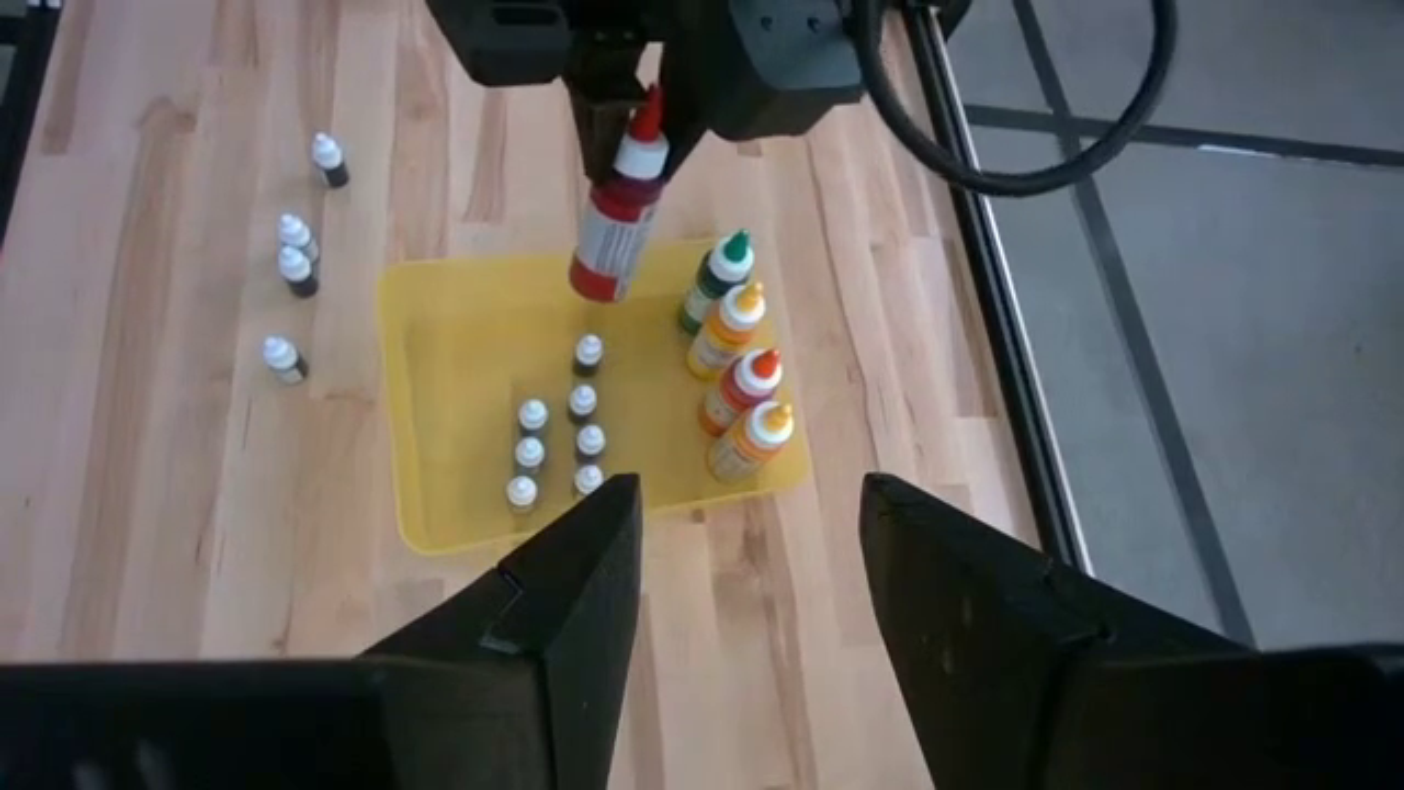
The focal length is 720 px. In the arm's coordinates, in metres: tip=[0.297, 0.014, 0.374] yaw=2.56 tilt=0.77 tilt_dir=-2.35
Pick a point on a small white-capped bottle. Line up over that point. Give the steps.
Small white-capped bottle: pixel (286, 360)
Where the gripper would land: (603, 645)
Offset right in the image ≈ -0.211 m
Offset up in the image ≈ 0.166 m
Image right, in the arm's axes = (cos(yaw), sin(yaw)) = (cos(2.56), sin(2.56)) = (-0.836, 0.549)
Image up, in the arm's axes = (-sin(yaw), cos(yaw)) = (-0.549, -0.836)
Move = offset right × image right + offset up × image up = -0.211 × (-0.836, 0.549) + 0.166 × (-0.549, -0.836) = (0.085, -0.255) m
Goal = tip + move = (0.297, 0.014) + (0.085, -0.255) = (0.382, -0.241) m
Length of the move = √(0.085² + (-0.255)²) = 0.269 m
Already lined up (within 0.02 m)? 0.269 ≥ 0.02, so no
